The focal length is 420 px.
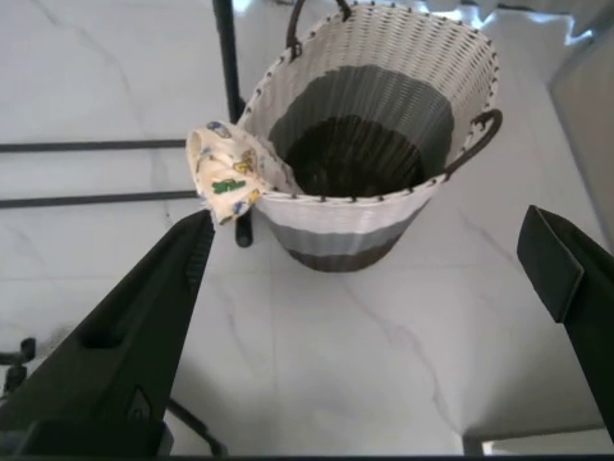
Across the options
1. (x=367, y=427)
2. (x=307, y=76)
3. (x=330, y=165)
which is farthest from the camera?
(x=330, y=165)

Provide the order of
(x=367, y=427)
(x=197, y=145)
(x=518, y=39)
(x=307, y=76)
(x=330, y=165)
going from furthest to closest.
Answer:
(x=518, y=39), (x=330, y=165), (x=367, y=427), (x=307, y=76), (x=197, y=145)

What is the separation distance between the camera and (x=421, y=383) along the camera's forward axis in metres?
0.939

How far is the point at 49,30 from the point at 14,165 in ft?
1.355

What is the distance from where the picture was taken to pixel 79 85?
1107mm

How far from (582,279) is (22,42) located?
138.9cm

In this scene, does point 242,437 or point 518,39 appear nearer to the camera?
point 242,437

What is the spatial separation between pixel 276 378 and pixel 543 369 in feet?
2.131

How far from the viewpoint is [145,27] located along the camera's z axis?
1.196 m

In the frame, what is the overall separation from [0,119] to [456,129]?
106.2 cm

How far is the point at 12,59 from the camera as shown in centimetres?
110.9

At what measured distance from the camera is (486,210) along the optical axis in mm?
1117

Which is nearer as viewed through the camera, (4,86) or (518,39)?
(4,86)

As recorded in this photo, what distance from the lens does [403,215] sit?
0.672 meters

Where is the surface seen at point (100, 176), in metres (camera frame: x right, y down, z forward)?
(-0.489, -0.129, 1.024)

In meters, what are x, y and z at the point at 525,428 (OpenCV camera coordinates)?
(0.510, 0.462, 0.928)

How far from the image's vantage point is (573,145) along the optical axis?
3.969ft

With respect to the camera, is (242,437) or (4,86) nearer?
(242,437)

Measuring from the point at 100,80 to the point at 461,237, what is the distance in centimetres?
103.3

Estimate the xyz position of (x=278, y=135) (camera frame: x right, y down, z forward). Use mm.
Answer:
(-52, -179, 790)

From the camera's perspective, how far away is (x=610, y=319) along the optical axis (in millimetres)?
137

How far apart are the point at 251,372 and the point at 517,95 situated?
114.0 centimetres

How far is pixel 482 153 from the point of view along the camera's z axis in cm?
118.0
